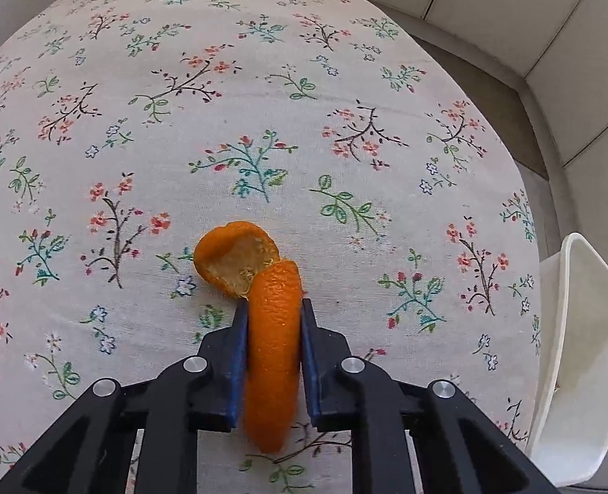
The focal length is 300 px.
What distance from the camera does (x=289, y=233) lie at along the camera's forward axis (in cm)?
14.3

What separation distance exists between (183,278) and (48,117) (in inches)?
6.49

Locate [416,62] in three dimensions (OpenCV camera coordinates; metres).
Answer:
(0.106, -0.164, 0.219)

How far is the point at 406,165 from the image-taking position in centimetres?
17.1

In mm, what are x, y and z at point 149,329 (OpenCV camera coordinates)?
(-67, 37, 116)

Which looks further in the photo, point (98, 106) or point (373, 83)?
point (373, 83)

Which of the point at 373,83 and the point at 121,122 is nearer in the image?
the point at 121,122

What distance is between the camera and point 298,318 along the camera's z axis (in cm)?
10.8

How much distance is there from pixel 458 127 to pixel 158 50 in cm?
23.8

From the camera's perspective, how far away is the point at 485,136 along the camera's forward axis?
0.205m

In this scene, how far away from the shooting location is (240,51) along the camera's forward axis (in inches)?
6.97

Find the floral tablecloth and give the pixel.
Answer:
(180, 123)

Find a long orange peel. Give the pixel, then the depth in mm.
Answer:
[273, 355], 97 mm

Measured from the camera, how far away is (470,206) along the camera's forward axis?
0.172 meters

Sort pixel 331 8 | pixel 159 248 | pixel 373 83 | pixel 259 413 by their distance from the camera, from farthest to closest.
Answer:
1. pixel 331 8
2. pixel 373 83
3. pixel 159 248
4. pixel 259 413

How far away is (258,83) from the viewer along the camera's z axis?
172 millimetres

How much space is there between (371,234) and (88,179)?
6.25 inches

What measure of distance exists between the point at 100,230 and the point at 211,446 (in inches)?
4.60

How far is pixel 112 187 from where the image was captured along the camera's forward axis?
0.438 feet
